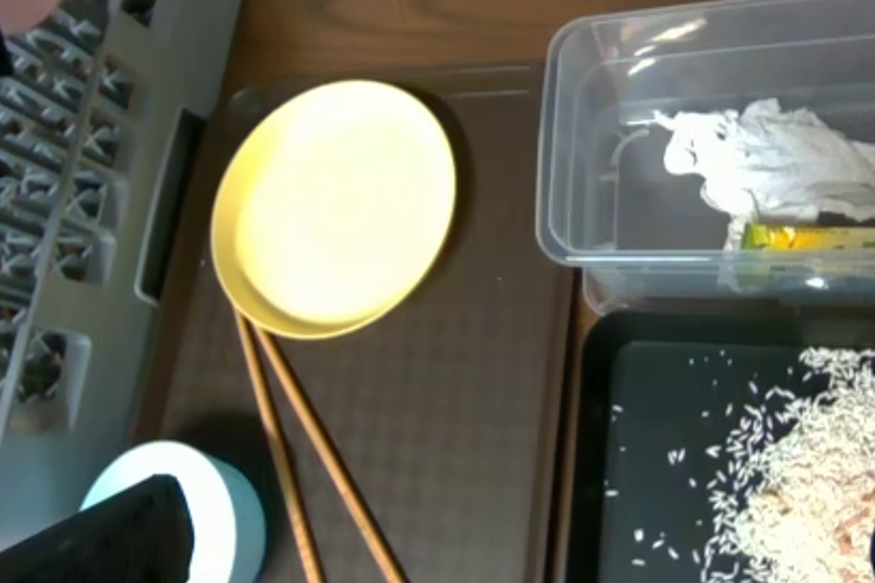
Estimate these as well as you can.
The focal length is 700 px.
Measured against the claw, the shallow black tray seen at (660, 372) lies right.
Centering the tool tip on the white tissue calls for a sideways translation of 144 mm right.
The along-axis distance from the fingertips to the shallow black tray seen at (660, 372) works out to 266 mm.
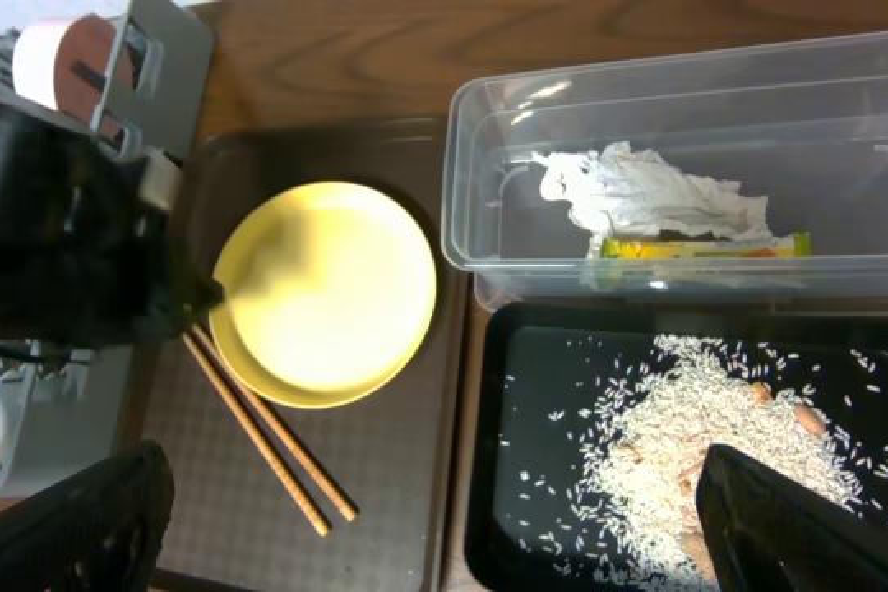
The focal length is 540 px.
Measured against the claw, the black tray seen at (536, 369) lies right.
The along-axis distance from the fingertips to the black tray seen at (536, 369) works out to 261 mm.
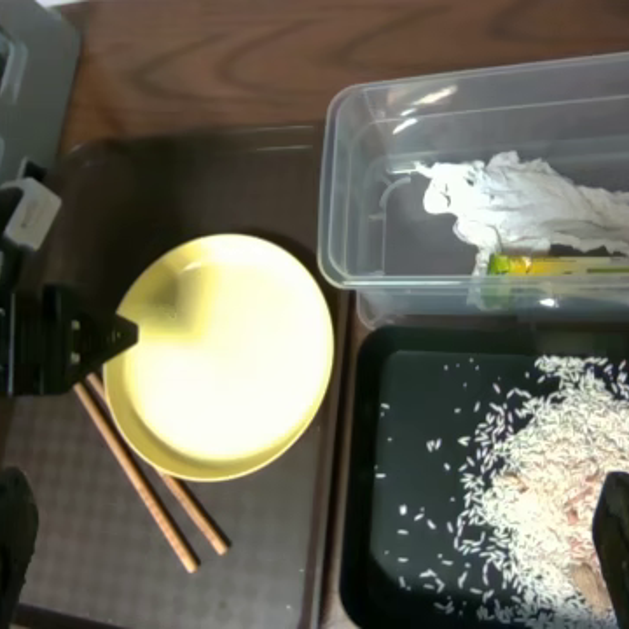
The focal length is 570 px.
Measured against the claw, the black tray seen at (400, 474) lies right.
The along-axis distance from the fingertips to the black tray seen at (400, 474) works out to 229 mm.
